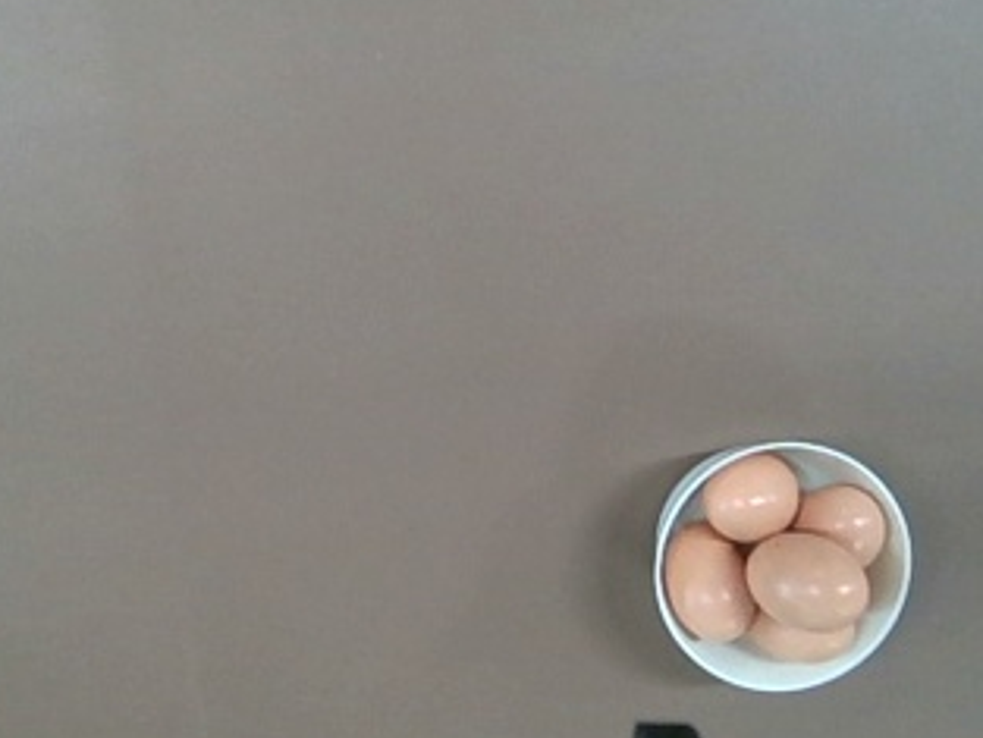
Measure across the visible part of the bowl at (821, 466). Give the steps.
True size ≈ 11.5 cm
Edge pixels: (783, 441), (783, 689)
Size in pixels = 689 − 441 = 248 px
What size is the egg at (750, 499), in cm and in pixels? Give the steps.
True size ≈ 4.5 cm
Edge pixels: (708, 520), (795, 477)
Size in pixels = √((795 − 708)² + (520 − 477)²) = 97 px
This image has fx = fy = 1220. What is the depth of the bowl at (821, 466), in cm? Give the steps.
Depth = focal length × true size ÷ size in pixels = 1220 × 11.5 ÷ 248 = 56.6 cm
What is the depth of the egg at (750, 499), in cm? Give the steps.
Depth = focal length × true size ÷ size in pixels = 1220 × 4.5 ÷ 97 = 56.6 cm
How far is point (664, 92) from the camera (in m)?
0.574
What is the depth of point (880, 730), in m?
0.611
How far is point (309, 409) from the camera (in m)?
0.593
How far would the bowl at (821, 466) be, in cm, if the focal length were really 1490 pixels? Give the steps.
Depth = focal length × true size ÷ size in pixels = 1490 × 11.5 ÷ 248 = 69.1 cm
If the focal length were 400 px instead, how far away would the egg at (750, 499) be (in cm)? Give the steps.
Depth = focal length × true size ÷ size in pixels = 400 × 4.5 ÷ 97 = 18.6 cm
